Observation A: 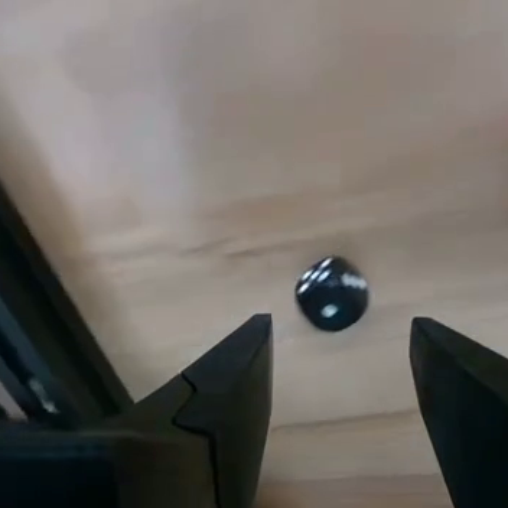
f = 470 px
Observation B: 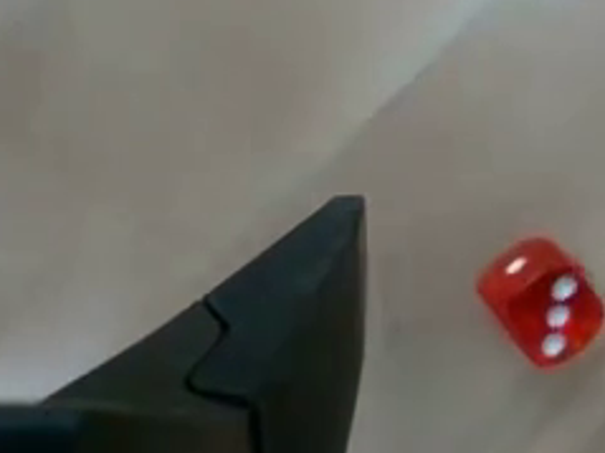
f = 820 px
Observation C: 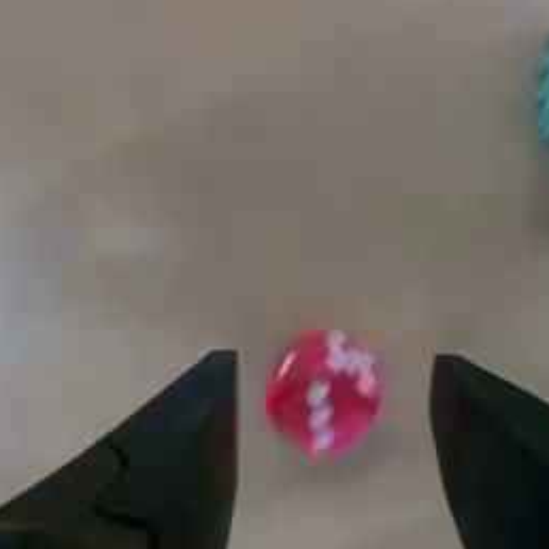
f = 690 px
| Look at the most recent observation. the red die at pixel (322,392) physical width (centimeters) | 1.7 |
